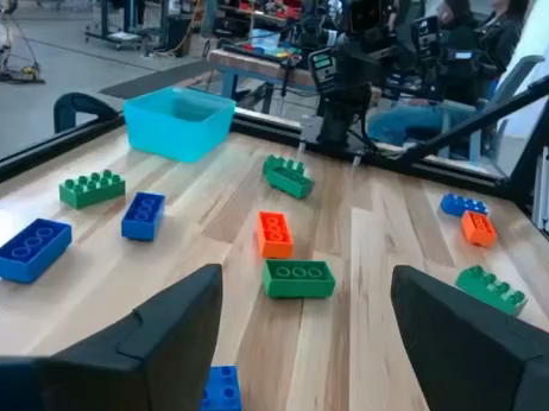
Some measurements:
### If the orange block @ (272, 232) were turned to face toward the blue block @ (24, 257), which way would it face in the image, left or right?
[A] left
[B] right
A

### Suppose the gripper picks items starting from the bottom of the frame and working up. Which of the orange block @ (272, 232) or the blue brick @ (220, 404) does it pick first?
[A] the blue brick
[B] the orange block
A

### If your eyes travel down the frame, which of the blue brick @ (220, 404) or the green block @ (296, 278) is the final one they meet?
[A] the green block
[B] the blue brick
B

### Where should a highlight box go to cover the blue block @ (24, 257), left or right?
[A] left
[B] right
A

